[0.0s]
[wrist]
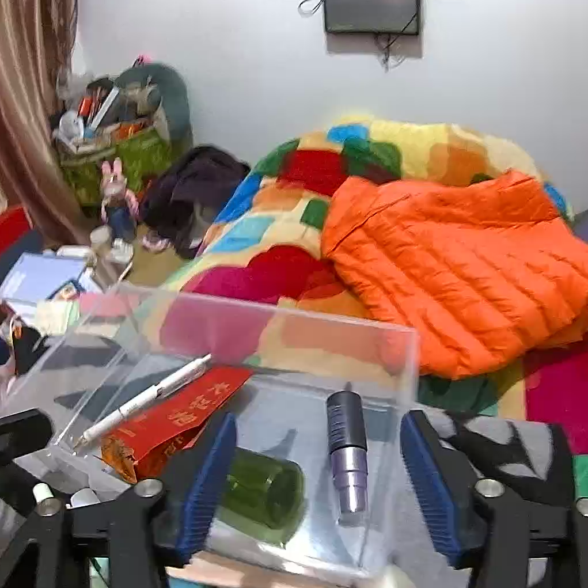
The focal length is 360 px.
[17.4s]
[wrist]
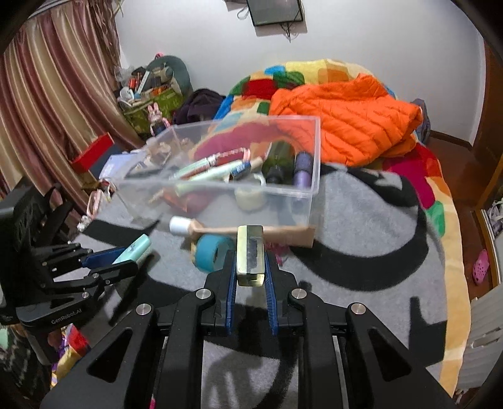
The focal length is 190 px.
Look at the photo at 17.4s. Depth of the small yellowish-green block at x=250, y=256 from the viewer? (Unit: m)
0.11
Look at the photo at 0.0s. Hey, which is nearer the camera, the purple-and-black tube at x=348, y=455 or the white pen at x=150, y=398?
purple-and-black tube
